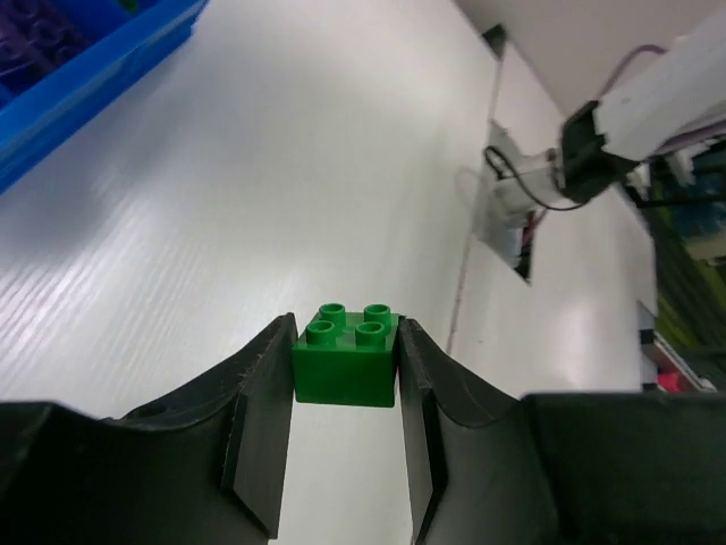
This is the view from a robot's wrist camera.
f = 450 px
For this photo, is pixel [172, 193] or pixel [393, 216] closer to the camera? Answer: pixel [172, 193]
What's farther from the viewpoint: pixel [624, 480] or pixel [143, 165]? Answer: pixel [143, 165]
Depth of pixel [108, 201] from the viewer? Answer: 27.0 centimetres
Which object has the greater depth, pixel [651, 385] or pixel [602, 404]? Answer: pixel [651, 385]
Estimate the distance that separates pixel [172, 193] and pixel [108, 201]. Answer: 4.1 centimetres
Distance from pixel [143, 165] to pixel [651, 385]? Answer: 89.2 centimetres
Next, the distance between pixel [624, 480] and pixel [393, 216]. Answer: 41.8 centimetres
